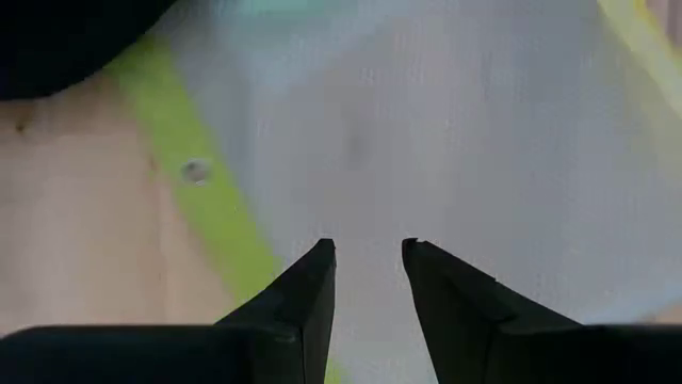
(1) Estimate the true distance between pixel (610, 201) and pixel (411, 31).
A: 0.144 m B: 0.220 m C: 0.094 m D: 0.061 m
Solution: A
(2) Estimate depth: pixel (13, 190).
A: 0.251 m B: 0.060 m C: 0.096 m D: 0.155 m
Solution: D
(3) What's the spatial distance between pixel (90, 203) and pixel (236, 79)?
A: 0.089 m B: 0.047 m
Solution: A
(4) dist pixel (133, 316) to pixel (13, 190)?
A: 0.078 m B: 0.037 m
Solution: A
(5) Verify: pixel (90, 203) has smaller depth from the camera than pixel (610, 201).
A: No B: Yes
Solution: B
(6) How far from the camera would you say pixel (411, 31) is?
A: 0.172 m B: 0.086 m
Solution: A
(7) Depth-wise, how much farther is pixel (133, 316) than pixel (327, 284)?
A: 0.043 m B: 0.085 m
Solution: B
